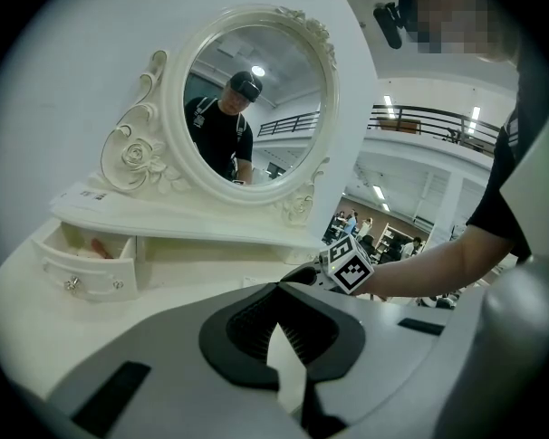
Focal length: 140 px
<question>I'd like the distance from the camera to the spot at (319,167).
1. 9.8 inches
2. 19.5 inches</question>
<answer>2</answer>
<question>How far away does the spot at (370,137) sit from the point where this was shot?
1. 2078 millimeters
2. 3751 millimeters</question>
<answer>1</answer>
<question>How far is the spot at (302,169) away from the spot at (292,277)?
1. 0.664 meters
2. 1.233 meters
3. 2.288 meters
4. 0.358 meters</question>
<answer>4</answer>
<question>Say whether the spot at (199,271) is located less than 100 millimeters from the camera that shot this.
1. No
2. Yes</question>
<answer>1</answer>
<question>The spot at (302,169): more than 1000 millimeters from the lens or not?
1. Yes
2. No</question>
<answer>2</answer>
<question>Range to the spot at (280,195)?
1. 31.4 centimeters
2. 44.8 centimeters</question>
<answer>2</answer>
